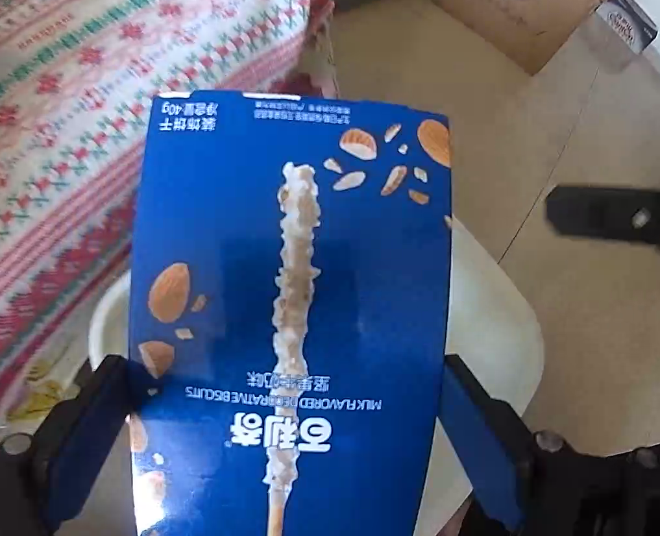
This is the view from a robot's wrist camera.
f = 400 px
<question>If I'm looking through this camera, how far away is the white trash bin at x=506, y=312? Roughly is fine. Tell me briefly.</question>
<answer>26 cm, roughly.</answer>
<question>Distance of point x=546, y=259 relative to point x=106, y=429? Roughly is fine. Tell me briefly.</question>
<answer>Estimated: 72 cm.</answer>
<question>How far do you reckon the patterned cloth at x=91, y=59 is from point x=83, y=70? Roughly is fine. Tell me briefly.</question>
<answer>1 cm or so.</answer>
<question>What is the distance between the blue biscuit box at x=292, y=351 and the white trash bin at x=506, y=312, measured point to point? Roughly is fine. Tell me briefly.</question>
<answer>21 cm or so.</answer>
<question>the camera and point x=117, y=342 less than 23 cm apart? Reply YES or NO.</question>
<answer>YES</answer>
